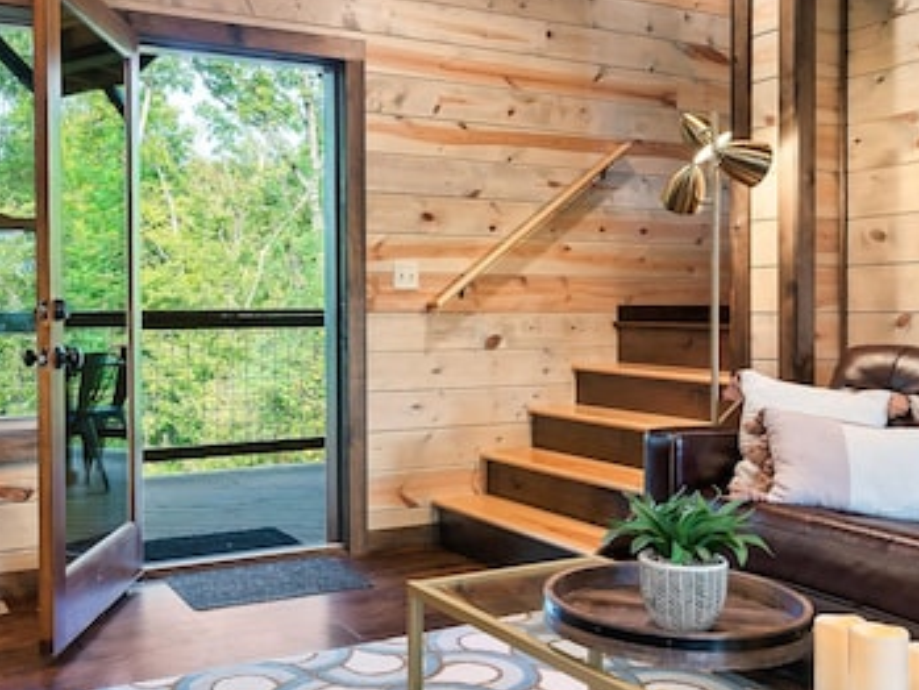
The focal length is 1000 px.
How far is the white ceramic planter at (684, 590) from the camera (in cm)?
174.0
